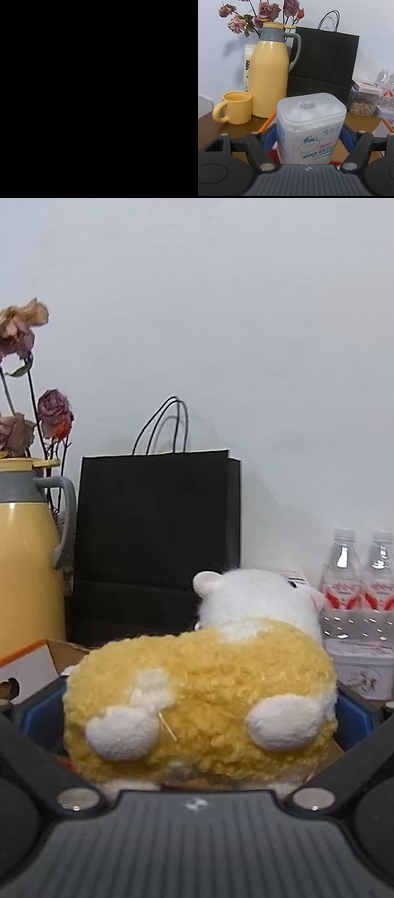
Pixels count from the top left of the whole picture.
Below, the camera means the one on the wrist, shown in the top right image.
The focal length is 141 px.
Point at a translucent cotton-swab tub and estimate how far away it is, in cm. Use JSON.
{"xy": [311, 121], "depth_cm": 10.6}
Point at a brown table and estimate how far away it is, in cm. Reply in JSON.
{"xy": [206, 129], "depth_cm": 31.3}
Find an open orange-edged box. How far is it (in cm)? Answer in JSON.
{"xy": [384, 127], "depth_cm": 38.0}
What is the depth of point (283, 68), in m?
0.440
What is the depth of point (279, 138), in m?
0.117
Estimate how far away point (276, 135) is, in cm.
12.6
